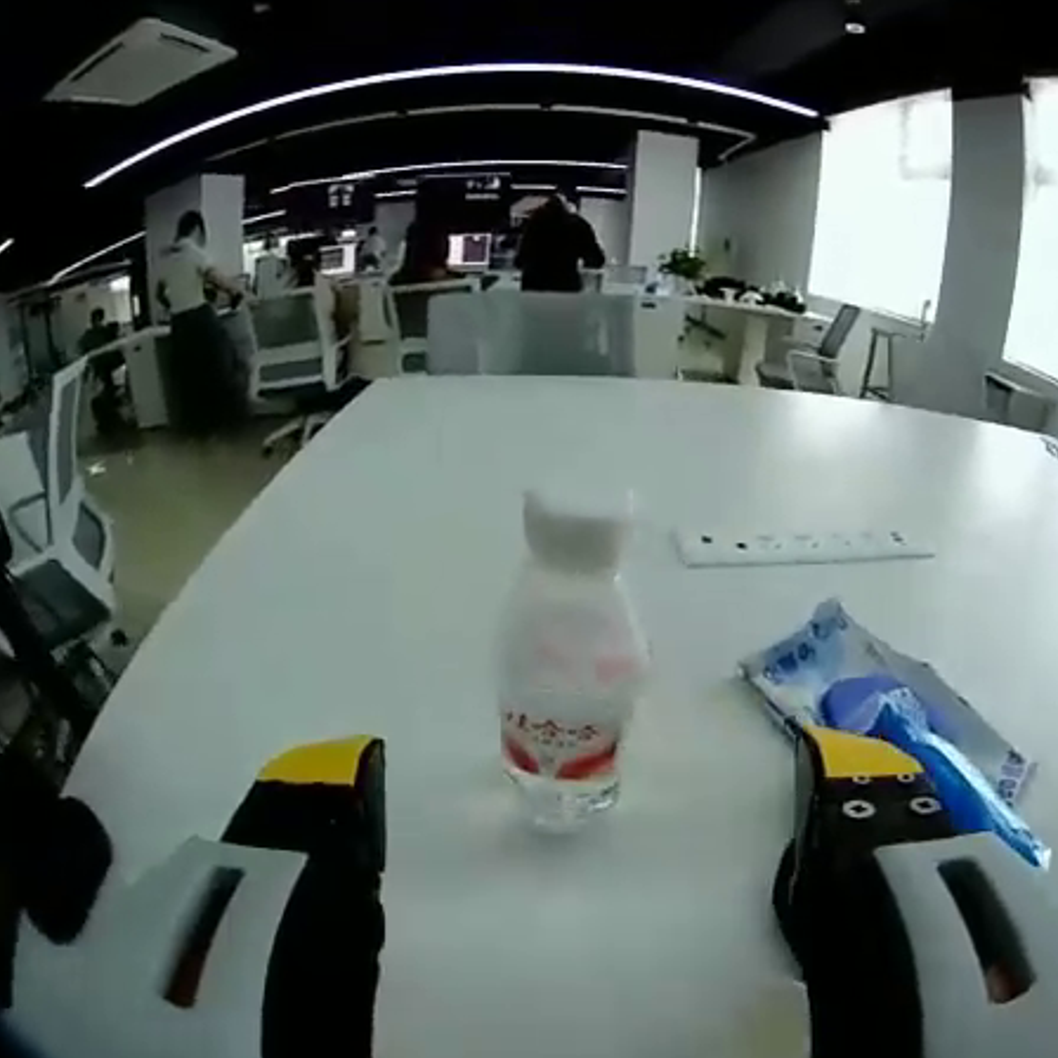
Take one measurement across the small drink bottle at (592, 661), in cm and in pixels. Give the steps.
True span ≈ 4.9 cm
Edges: (497, 661), (648, 661)
Span in the image = 648 - 497 = 151 px
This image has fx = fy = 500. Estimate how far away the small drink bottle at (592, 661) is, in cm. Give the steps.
Depth = focal length × true span / span in the image = 500 × 4.9 / 151 = 16.2 cm
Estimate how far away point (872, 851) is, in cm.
5.4
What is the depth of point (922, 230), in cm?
239.0
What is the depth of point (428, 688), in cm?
28.4
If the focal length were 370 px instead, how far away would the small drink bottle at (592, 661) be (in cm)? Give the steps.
Depth = focal length × true span / span in the image = 370 × 4.9 / 151 = 12.0 cm
